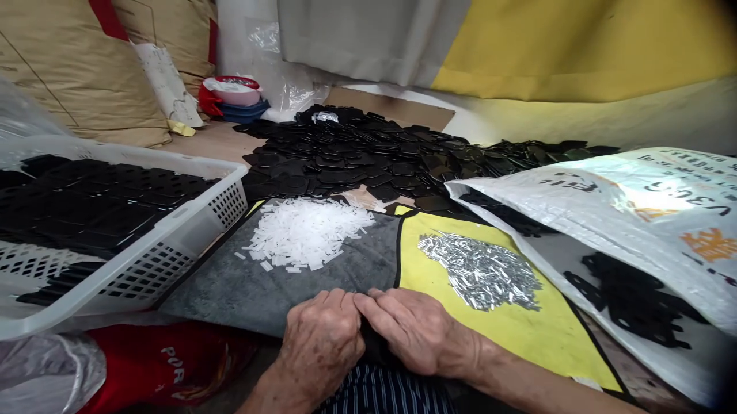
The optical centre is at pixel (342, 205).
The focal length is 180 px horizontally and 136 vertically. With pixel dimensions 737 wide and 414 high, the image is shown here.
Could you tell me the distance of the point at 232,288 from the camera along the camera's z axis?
0.246 meters

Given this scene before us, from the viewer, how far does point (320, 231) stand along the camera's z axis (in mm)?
317

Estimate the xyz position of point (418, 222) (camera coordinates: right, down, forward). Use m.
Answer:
(0.159, 0.047, 0.375)

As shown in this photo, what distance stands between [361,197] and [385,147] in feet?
0.864

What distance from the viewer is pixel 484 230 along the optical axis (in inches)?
14.22

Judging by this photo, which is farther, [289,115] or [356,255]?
[289,115]

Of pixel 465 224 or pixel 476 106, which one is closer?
pixel 465 224

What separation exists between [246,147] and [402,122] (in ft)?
2.082

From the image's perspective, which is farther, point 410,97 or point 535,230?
point 410,97

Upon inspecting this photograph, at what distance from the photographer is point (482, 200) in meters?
0.404

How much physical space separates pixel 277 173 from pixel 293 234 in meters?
0.227

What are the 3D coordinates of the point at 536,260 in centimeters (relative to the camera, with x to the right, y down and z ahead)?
(35.5, 13.3, 32.6)

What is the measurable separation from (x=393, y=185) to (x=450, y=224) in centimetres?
18.4

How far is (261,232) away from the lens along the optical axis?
12.43 inches

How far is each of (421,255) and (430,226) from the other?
0.091 meters

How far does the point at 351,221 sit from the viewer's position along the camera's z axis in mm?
350

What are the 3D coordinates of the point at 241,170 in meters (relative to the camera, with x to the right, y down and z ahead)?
(-0.163, -0.075, 0.288)

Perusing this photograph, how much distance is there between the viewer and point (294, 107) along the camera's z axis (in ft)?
2.318

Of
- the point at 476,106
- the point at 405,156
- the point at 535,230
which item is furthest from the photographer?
the point at 476,106

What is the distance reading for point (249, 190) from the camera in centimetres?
39.9

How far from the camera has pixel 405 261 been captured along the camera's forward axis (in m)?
0.303

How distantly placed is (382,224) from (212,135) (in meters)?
0.697

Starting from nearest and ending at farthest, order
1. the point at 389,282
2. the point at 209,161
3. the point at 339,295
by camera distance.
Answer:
the point at 339,295 < the point at 389,282 < the point at 209,161
